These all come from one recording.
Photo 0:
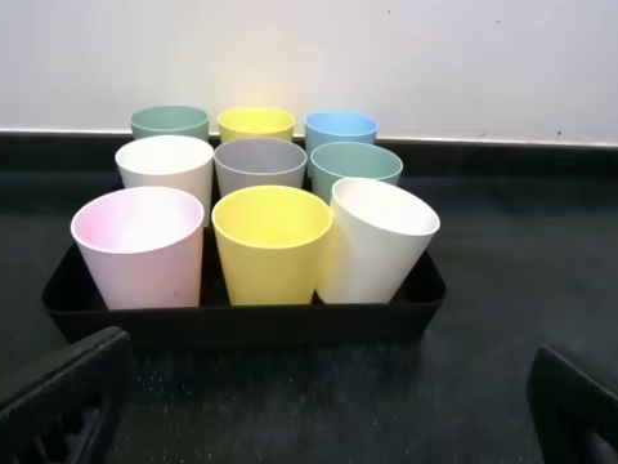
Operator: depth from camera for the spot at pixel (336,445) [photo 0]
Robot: I'd estimate 0.227 m.
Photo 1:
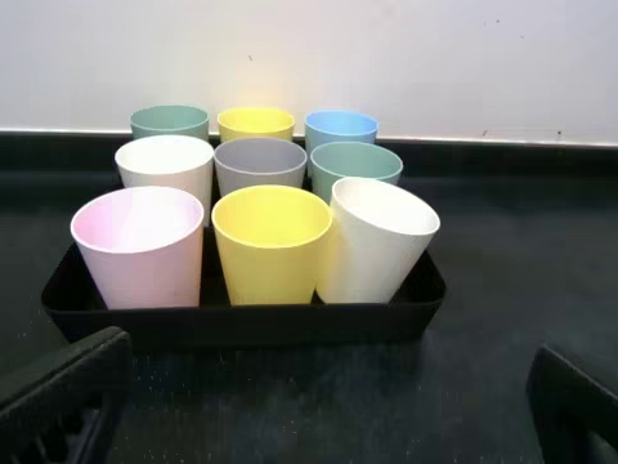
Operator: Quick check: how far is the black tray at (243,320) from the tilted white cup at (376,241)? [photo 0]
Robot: Approximately 0.096 m.
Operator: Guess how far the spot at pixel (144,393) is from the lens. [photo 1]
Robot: Depth: 0.247 m.
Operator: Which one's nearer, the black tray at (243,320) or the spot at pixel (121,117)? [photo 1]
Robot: Going with the black tray at (243,320).
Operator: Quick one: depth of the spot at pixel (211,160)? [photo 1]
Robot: The spot at pixel (211,160) sits about 0.331 m away.
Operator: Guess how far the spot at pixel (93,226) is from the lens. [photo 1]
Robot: Depth: 0.253 m.
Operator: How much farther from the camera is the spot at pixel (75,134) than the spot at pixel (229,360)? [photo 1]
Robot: by 0.191 m
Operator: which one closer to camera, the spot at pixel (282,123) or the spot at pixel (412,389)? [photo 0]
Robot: The spot at pixel (412,389) sits closer.
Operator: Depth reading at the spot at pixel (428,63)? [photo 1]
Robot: 0.451 m, roughly.
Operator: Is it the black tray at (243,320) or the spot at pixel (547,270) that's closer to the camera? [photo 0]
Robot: Should be the black tray at (243,320).
